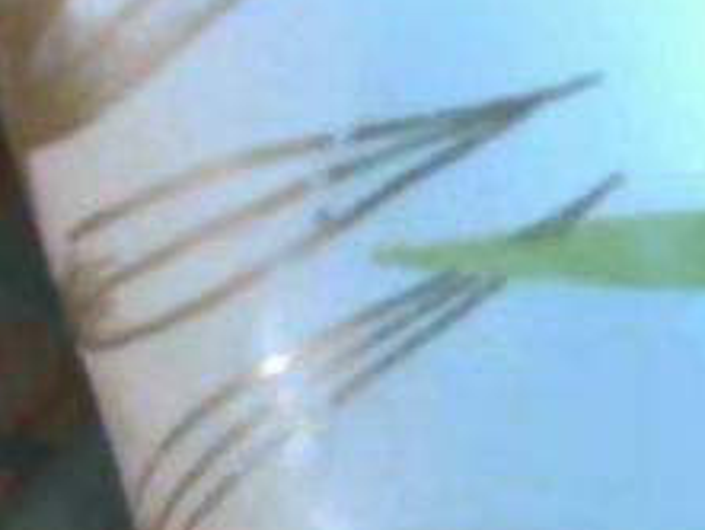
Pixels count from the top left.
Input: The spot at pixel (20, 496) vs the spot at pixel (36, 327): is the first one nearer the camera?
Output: no
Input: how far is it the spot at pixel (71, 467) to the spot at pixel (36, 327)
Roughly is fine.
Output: about 0.06 meters
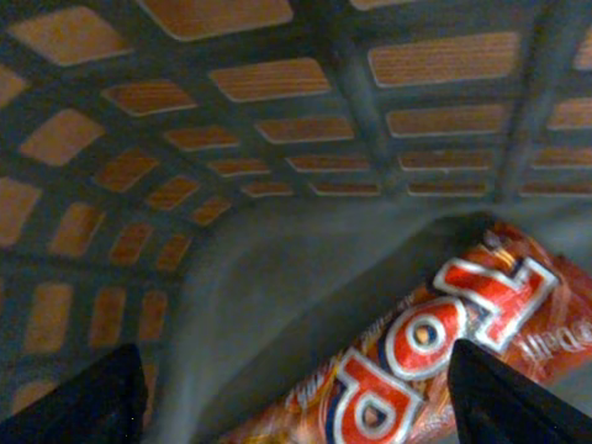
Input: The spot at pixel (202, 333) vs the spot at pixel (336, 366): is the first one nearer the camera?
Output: no
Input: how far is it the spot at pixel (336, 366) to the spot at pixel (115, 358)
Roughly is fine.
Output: about 0.08 meters
